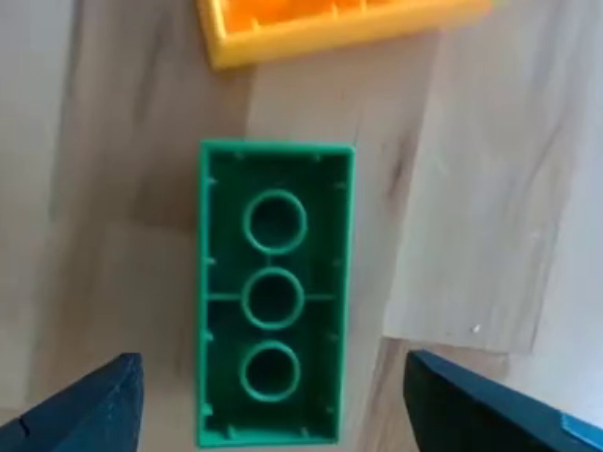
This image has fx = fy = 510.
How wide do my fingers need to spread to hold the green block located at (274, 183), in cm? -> 3.1 centimetres
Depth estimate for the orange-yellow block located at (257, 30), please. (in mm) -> 100 millimetres
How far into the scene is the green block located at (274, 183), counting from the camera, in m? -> 0.108 metres
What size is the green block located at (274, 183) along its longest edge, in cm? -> 6.3 centimetres
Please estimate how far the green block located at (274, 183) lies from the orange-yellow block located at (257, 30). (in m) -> 0.030 metres
